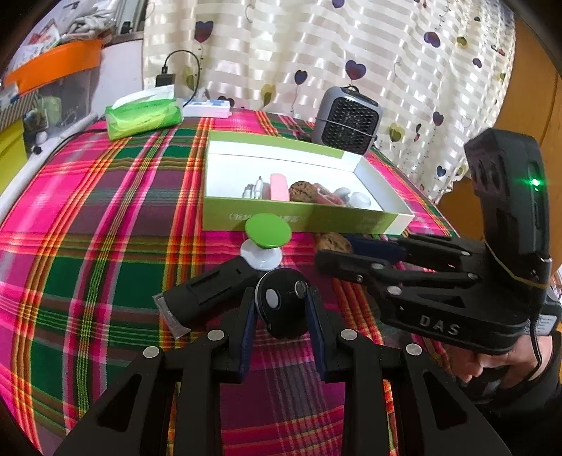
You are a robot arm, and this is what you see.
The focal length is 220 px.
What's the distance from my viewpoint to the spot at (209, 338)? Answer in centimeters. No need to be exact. 7 cm
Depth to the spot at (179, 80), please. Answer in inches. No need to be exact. 15 in
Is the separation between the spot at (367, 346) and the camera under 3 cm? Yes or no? no
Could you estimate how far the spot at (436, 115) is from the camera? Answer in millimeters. 612 mm
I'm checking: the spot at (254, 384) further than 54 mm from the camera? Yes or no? yes
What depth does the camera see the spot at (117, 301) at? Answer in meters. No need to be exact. 0.11 m
